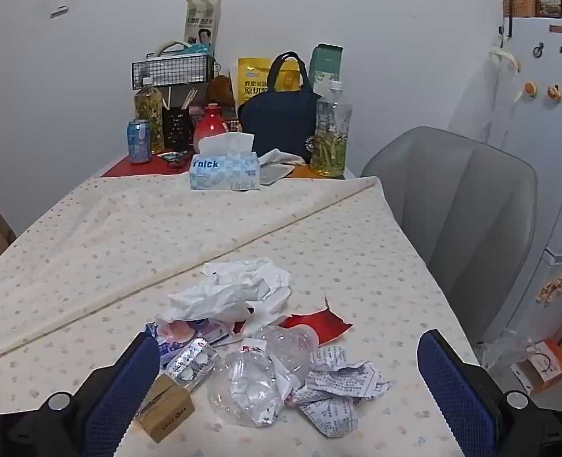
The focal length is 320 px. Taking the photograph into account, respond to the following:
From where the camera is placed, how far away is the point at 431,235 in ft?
2.485

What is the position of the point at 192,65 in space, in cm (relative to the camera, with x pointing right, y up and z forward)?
(-28.0, 51.4, 88.7)

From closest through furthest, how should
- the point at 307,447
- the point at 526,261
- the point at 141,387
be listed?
the point at 141,387
the point at 307,447
the point at 526,261

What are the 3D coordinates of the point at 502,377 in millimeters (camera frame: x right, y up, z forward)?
(960, -630, 1021)

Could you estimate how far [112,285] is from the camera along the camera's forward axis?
337 mm

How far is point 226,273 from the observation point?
14.94 inches

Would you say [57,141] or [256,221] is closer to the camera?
[256,221]

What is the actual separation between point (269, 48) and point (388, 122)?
1.730ft

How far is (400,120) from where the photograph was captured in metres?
1.142

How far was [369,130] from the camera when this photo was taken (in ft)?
3.790

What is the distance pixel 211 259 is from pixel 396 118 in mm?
1015

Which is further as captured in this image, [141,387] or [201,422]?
[201,422]

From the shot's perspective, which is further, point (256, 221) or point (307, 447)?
point (256, 221)

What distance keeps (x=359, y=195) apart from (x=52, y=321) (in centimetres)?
60.0

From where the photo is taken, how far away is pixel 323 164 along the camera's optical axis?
2.528ft

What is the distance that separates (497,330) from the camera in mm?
983

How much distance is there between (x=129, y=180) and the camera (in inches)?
26.45

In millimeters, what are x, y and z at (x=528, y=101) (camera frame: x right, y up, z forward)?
(930, 500, 869)

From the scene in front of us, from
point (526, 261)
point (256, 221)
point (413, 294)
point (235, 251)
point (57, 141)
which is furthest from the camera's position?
point (57, 141)

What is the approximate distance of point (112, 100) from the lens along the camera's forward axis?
1023 millimetres

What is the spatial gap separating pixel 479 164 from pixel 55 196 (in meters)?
1.569

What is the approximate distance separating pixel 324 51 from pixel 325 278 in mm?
859

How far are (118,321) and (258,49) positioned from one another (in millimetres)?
1012
